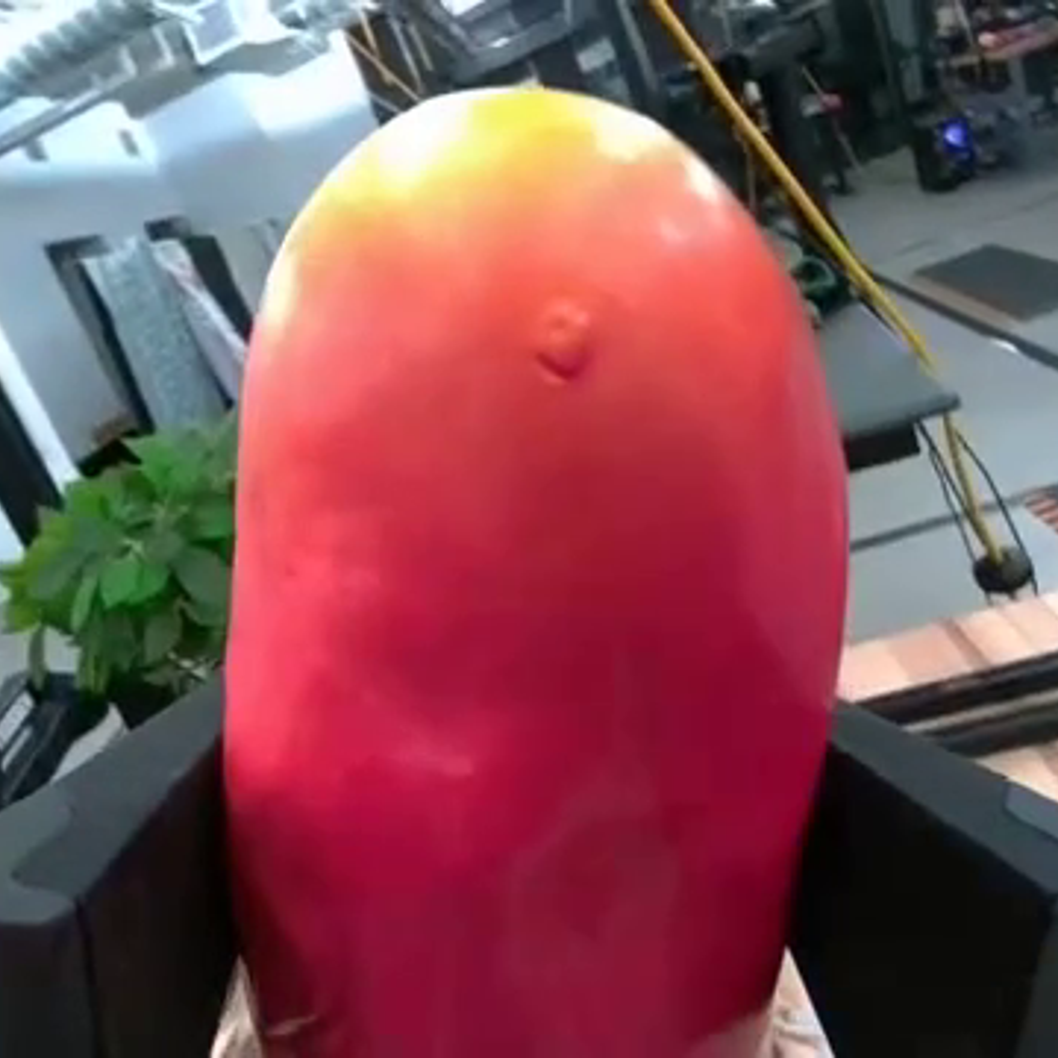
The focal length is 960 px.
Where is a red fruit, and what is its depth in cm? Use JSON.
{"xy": [539, 612], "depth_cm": 6.9}
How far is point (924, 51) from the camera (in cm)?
516.2
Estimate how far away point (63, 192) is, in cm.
530.7
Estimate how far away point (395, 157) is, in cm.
7.3
